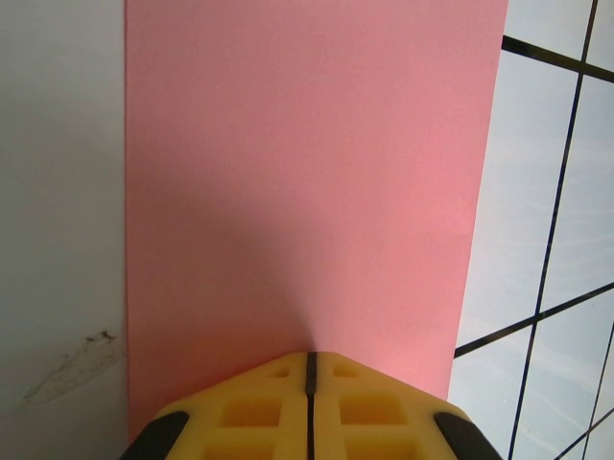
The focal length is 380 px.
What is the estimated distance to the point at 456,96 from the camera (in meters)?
0.104

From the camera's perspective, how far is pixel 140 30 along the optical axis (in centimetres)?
6.0

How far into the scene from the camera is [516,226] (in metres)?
0.136

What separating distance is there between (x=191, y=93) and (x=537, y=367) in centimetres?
18.6

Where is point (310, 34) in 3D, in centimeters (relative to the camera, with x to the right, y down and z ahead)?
(0.1, -4.0, 7.6)

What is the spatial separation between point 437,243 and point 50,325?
97 millimetres

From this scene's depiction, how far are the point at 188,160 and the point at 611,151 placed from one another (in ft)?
0.617

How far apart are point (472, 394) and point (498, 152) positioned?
90 millimetres

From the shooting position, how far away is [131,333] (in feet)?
0.227

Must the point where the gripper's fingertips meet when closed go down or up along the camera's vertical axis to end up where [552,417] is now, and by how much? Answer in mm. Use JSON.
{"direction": "down", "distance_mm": 62}

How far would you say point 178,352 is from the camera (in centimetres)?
7.5

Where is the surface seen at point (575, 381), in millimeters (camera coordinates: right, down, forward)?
(147, 81, 204)

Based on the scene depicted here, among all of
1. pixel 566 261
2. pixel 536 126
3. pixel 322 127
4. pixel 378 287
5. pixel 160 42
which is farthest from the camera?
pixel 566 261

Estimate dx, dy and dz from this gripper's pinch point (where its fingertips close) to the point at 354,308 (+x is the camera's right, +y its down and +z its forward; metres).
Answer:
(0.011, -0.014, 0.006)

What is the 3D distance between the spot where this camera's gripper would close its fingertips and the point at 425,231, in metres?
0.050

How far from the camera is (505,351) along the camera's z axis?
0.496 feet

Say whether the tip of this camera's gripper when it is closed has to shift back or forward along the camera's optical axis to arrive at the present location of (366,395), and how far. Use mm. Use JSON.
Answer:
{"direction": "back", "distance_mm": 23}

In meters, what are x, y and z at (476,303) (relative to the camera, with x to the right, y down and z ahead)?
(0.060, 0.025, 0.132)

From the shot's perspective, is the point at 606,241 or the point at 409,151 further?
the point at 606,241

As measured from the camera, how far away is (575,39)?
0.431 feet

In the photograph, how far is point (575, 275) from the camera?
0.174 m

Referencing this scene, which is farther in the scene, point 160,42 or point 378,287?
point 378,287

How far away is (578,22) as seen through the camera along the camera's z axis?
0.131m

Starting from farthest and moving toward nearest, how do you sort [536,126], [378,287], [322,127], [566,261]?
1. [566,261]
2. [536,126]
3. [378,287]
4. [322,127]

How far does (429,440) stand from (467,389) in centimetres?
9.8

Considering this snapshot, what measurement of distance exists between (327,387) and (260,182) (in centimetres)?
4.2

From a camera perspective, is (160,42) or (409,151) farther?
(409,151)
